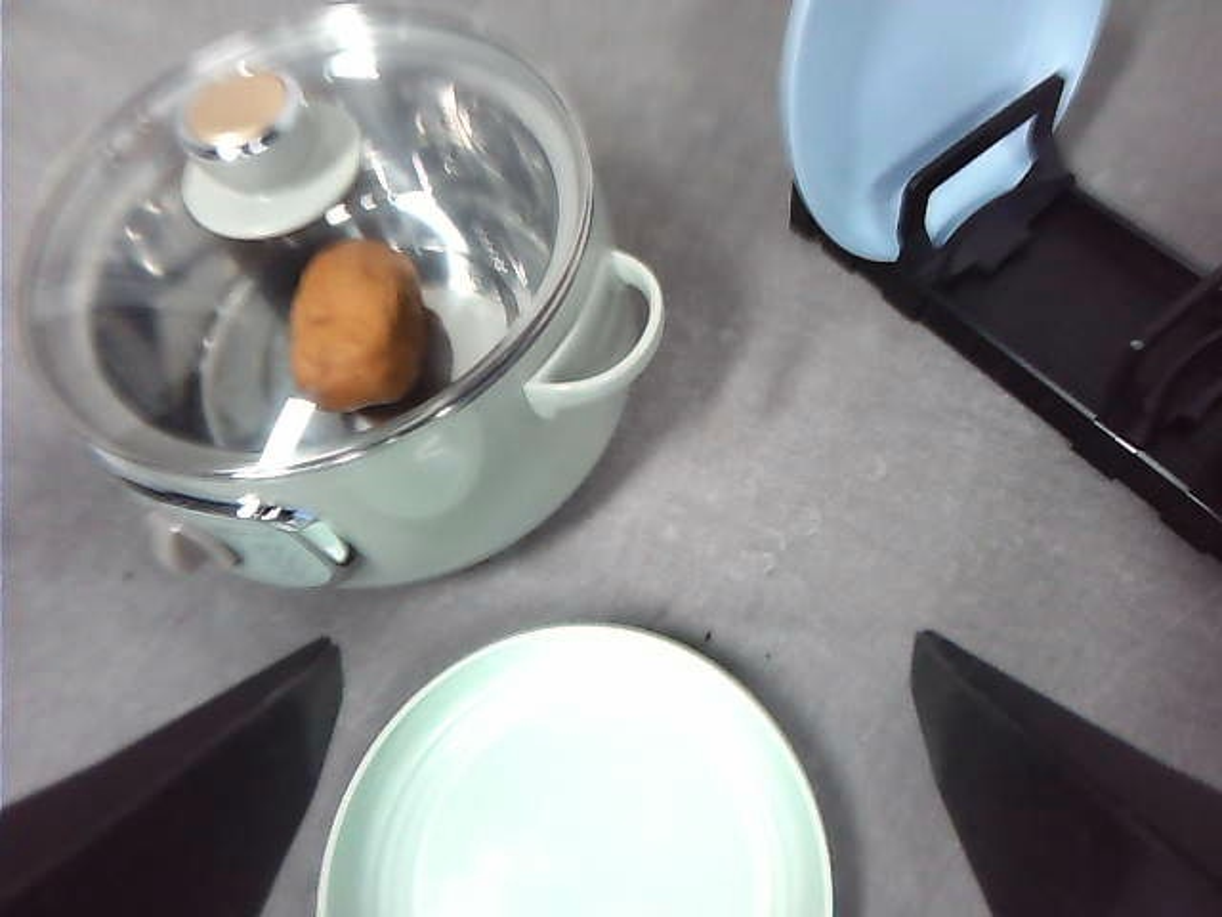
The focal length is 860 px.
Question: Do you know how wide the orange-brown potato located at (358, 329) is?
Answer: 58 mm

